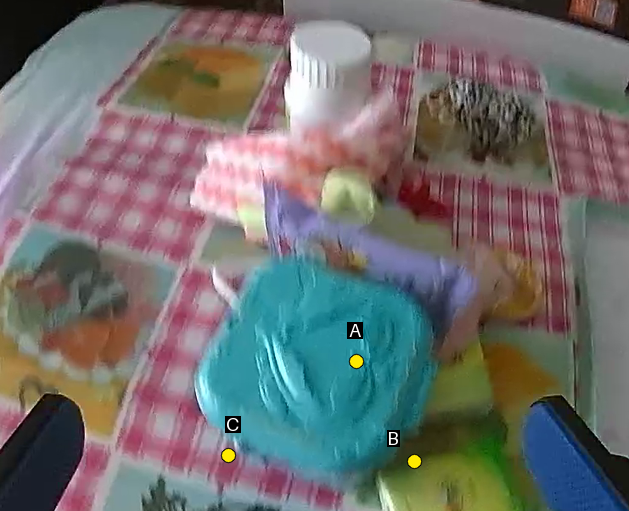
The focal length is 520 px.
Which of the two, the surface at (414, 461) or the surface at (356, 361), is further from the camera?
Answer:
My answer is the surface at (414, 461).
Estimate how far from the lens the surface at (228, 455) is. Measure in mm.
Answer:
About 251 mm.
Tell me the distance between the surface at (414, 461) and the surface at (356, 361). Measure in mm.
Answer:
I'd say 96 mm.
